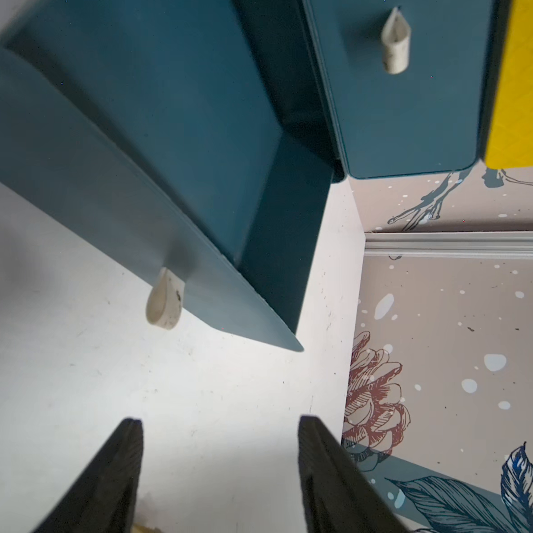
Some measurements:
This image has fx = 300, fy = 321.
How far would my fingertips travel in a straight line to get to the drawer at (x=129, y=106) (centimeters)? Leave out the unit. 14.3
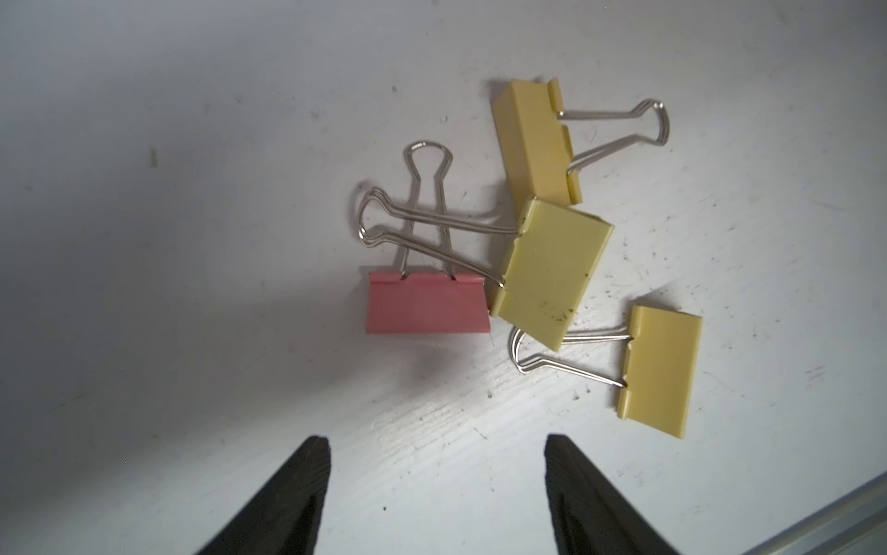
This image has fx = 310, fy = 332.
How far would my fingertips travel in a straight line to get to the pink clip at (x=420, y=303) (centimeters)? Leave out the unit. 5.3
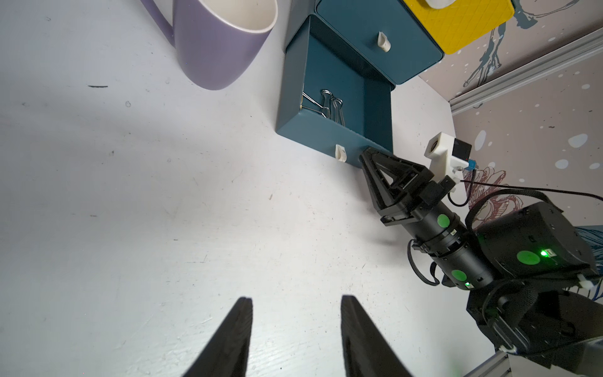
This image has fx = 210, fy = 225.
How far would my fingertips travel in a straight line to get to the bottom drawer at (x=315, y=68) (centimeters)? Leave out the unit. 36.1
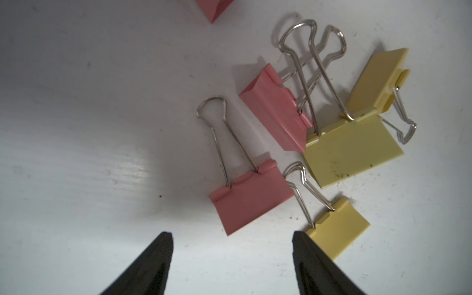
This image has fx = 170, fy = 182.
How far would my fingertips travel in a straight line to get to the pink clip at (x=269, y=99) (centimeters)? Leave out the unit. 7.7
